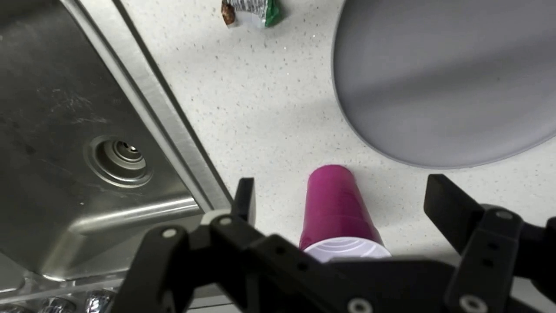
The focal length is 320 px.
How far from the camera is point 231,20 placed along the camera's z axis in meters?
0.267

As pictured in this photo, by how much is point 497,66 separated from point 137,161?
1.848 ft

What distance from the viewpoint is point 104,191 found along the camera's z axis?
0.593 metres

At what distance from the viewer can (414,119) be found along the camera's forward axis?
328mm

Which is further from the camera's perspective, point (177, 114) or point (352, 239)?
point (177, 114)

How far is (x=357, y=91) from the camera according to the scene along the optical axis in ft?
1.000

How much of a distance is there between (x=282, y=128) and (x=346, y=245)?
0.139 meters

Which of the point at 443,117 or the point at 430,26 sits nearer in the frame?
the point at 430,26

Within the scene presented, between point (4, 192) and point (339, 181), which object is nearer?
point (339, 181)

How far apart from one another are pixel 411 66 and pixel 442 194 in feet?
0.625

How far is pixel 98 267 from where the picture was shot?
0.560 m

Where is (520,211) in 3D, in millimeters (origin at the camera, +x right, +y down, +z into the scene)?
(310, 77, 411)

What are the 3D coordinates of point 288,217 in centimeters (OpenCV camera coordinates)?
(1.0, 8.8, 43.1)

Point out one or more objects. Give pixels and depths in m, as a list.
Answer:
- cup (334, 208): 0.302 m

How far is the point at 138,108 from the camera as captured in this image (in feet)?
1.108

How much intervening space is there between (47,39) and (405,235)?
55.0 centimetres

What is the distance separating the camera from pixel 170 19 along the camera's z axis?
0.279 metres

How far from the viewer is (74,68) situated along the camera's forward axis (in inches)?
17.31
